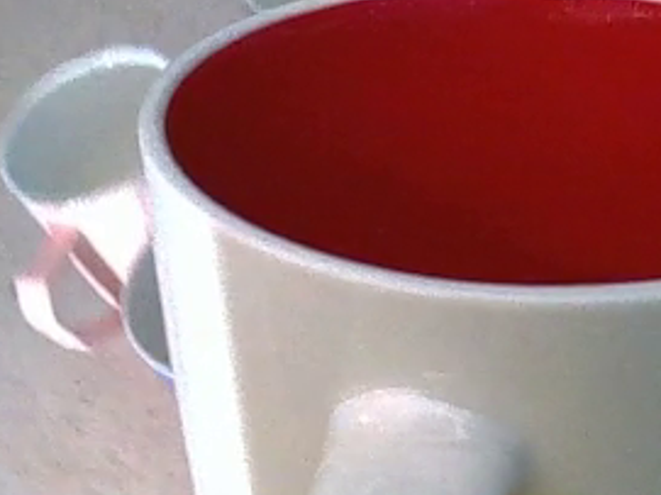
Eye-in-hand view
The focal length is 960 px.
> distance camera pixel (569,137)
133 mm
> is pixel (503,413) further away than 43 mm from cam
yes
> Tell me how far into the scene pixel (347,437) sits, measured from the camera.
75 mm
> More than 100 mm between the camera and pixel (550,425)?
no
